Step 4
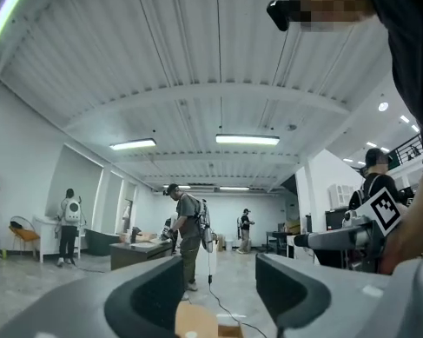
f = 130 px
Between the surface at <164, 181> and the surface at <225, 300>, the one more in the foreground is the surface at <225, 300>.
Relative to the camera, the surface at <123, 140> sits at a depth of 3.01 meters.
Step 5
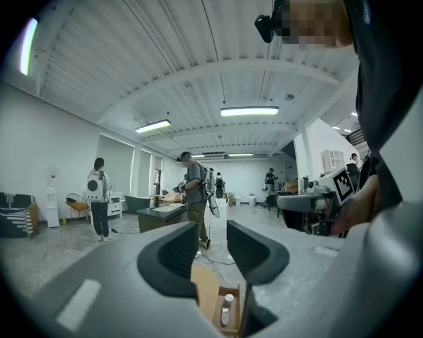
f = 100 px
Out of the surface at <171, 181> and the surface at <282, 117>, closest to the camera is the surface at <282, 117>.
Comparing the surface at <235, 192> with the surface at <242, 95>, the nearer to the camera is the surface at <242, 95>.
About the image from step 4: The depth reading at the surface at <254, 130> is 2.61 meters.
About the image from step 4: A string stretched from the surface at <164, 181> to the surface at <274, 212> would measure 4.80 meters.
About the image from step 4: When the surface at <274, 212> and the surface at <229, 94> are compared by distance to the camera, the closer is the surface at <229, 94>.
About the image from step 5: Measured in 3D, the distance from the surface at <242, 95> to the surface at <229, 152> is 3.21 meters.
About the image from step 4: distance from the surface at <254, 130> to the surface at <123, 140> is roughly 3.09 meters
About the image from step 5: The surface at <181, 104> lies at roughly 2.07 meters from the camera.
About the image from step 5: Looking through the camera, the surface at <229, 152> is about 4.92 meters away.
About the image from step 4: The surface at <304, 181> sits 3.38 meters from the camera.
